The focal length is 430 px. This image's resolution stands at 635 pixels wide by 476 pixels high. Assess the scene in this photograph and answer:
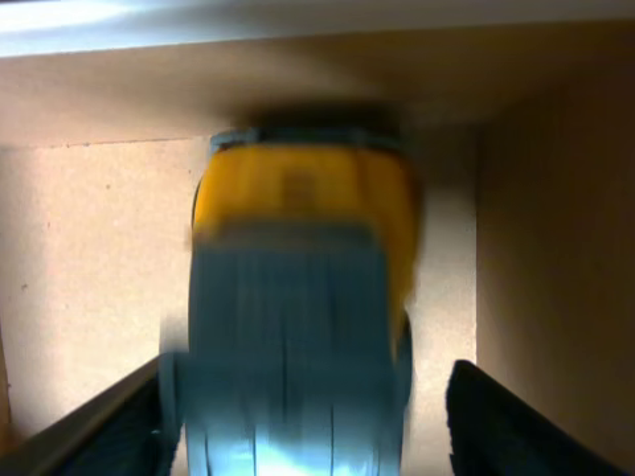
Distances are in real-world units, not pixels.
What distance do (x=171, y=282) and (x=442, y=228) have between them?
98 mm

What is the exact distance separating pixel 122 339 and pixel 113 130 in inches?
3.19

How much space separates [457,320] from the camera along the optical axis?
150 millimetres

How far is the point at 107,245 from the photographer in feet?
0.515

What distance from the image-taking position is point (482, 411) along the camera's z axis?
76 millimetres

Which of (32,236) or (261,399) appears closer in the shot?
(261,399)

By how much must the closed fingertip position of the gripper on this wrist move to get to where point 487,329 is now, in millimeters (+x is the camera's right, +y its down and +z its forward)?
(57, -5, 45)

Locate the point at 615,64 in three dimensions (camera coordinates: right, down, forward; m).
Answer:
(0.049, -0.029, 0.071)

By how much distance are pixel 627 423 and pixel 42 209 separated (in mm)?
181

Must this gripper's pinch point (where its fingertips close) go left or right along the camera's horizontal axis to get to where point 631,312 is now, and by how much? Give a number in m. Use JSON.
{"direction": "right", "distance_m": 0.053}

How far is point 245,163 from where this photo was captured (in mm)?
92

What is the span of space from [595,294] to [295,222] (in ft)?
0.190

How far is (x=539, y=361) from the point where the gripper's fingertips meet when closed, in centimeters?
5.8

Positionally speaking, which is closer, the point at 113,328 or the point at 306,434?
the point at 306,434

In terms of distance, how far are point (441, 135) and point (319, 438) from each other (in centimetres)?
10.3

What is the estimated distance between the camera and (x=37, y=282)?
0.160 metres

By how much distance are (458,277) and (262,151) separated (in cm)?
8.7

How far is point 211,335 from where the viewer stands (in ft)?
0.251

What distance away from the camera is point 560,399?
0.097 meters

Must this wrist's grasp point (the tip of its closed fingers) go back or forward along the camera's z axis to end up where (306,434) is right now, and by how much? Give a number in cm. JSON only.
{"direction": "back", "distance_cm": 1.8}

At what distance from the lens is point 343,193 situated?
89mm

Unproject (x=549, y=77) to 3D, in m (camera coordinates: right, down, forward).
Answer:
(0.044, -0.031, 0.082)

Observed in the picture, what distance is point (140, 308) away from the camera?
0.159 metres

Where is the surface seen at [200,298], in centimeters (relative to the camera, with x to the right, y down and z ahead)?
(-2.1, 1.1, 7.8)

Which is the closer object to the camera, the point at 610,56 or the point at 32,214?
the point at 610,56
